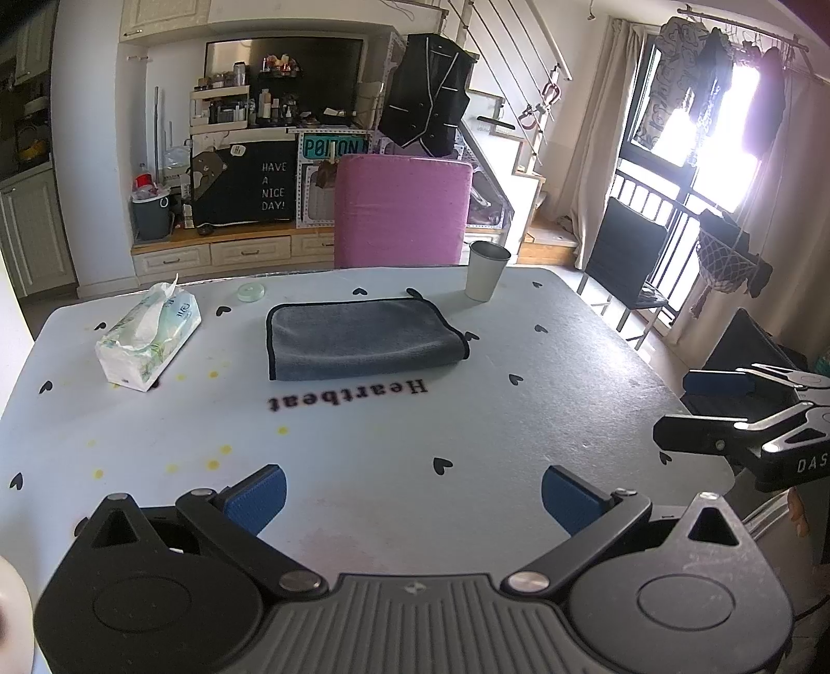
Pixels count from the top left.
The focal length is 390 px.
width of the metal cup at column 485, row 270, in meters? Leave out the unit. 0.066
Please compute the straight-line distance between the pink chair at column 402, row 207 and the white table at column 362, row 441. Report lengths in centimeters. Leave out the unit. 176.8
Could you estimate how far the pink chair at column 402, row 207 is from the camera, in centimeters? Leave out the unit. 193.4
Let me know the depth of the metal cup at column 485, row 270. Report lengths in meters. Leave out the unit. 0.712
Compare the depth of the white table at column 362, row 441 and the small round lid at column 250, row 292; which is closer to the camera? white table
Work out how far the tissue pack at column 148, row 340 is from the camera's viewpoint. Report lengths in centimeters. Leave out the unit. 45.1
